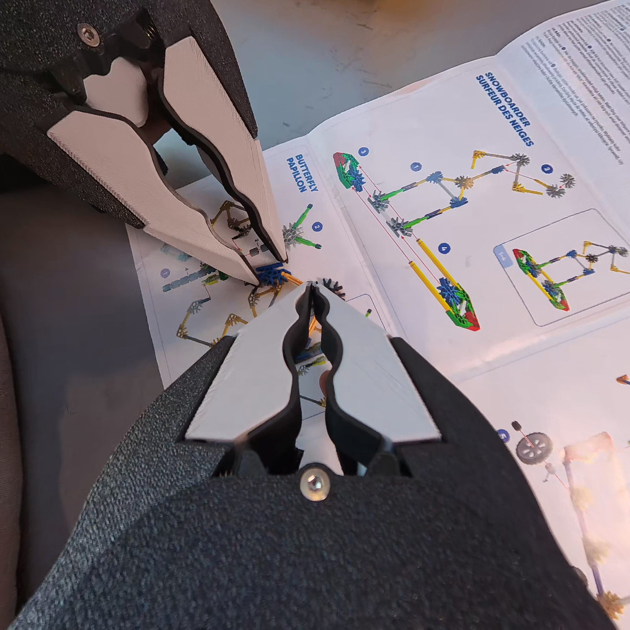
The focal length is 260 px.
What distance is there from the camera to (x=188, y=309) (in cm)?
17.2

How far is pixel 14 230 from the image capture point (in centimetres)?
20.1

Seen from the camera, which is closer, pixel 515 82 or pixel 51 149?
pixel 51 149

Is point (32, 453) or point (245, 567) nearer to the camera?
point (245, 567)

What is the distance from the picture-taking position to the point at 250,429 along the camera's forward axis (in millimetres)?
66

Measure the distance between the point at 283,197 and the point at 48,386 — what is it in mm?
198

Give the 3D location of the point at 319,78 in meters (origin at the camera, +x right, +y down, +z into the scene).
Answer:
(0.004, -0.178, 0.199)

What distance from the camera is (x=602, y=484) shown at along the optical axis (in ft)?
0.42

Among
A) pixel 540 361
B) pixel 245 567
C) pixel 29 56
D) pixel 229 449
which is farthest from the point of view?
pixel 540 361

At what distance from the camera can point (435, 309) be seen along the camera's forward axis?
6.07 inches

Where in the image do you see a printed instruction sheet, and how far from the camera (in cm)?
(426, 102), 18.3 cm

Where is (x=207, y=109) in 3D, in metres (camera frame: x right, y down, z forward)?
(-0.047, -0.090, 0.115)

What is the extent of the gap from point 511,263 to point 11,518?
12.71 inches

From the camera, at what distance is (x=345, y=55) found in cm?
20.1

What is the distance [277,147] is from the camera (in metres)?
0.19

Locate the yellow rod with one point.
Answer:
(293, 279)

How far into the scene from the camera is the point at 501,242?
15.7 cm

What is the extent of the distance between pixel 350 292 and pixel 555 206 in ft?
0.43

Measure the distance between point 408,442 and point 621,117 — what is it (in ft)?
0.82
